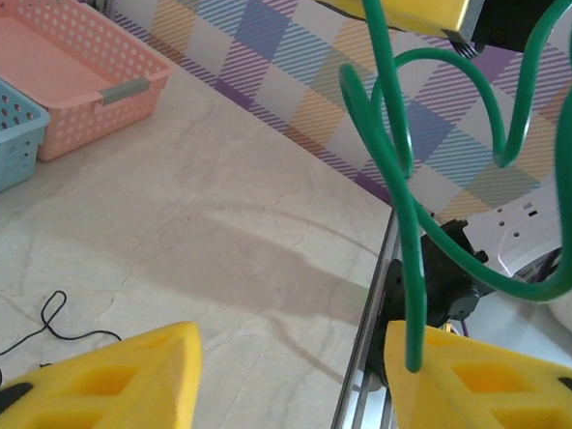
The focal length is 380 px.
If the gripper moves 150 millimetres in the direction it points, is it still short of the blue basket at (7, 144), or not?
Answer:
yes
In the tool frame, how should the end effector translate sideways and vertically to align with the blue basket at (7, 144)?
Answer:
left: 246 millimetres and down: 28 millimetres
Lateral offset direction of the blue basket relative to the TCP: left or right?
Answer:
left
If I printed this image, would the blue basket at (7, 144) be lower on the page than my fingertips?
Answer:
no
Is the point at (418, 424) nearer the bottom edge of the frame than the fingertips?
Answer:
yes
